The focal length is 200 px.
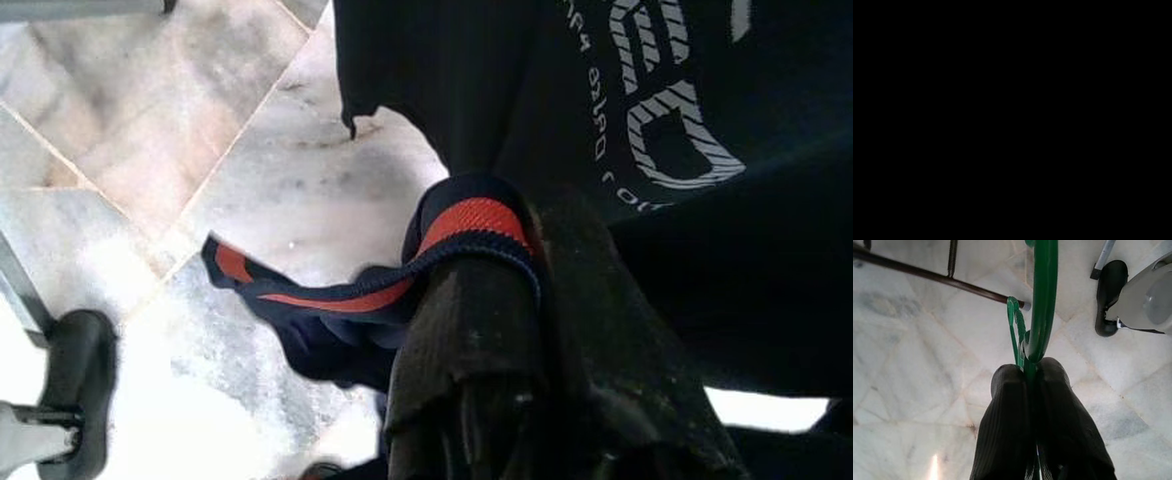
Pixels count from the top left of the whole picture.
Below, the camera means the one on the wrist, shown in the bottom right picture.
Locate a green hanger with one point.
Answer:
(1043, 295)

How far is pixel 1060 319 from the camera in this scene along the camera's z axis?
59.7cm

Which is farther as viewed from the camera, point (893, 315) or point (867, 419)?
point (867, 419)

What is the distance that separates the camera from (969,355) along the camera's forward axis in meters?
0.697

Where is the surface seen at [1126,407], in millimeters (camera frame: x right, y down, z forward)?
(347, 147, 625)

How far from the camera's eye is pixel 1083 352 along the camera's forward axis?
23.91 inches

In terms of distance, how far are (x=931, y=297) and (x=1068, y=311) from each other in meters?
0.445

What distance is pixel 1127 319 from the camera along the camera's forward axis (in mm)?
371

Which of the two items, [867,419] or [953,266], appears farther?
[867,419]

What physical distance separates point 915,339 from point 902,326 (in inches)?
2.62

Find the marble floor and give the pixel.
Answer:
(912,365)

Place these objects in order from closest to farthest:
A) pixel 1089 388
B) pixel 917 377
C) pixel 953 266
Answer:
1. pixel 953 266
2. pixel 1089 388
3. pixel 917 377

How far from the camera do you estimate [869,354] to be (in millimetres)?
827

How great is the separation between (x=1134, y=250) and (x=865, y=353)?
1.013 m

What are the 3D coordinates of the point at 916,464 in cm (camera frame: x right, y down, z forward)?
(-44.4, 47.2, 90.2)

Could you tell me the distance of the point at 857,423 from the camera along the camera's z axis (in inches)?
36.66

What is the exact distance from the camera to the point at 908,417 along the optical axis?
2.789 ft

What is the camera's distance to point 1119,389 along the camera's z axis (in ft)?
2.013

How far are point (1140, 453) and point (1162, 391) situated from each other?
0.229 meters
